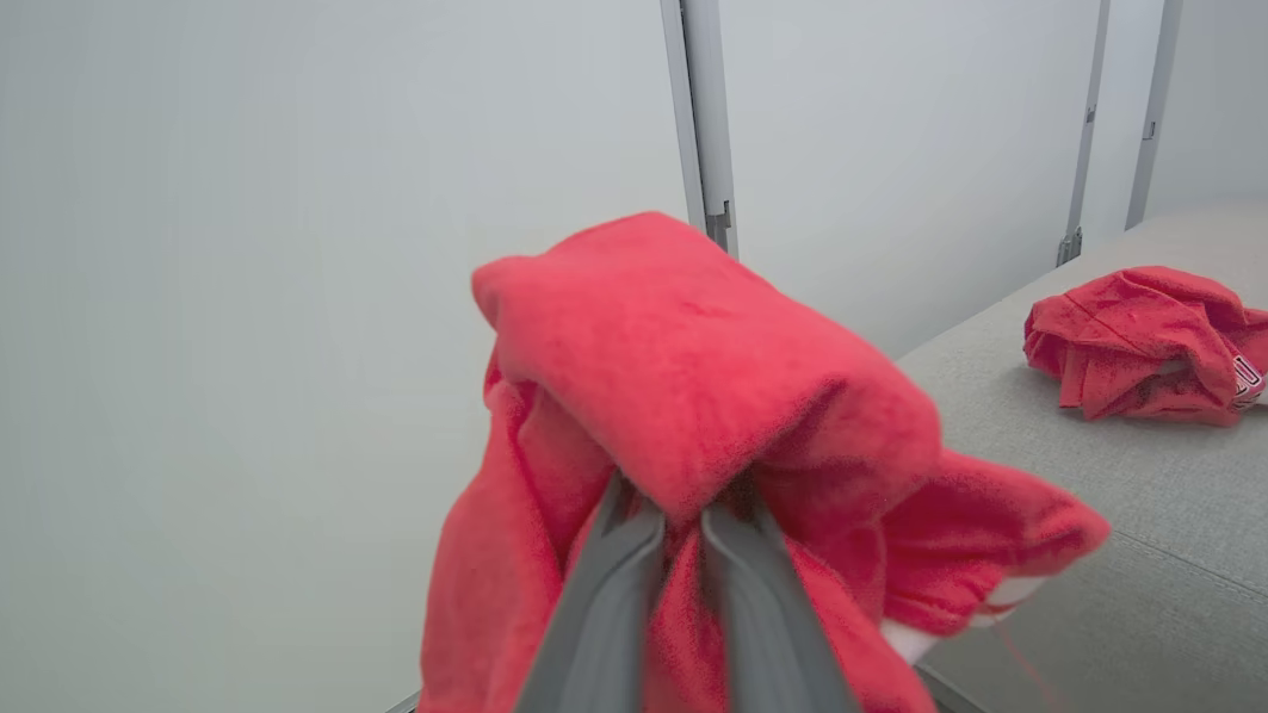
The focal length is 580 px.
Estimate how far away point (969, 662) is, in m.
0.50
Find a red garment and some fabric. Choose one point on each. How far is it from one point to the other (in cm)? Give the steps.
Red garment: at (1150, 340), depth: about 40.7 cm
Fabric: at (1239, 650), depth: about 33.6 cm
Gap across the image: about 19.3 cm
Depth gap = 40.7 - 33.6 = 7.1 cm
Distance = sqrt(gap across the image^2 + depth gap^2) = sqrt(19.3^2 + 7.1^2) = 20.6 cm
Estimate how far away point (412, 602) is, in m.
0.64
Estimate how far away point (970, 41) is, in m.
0.96
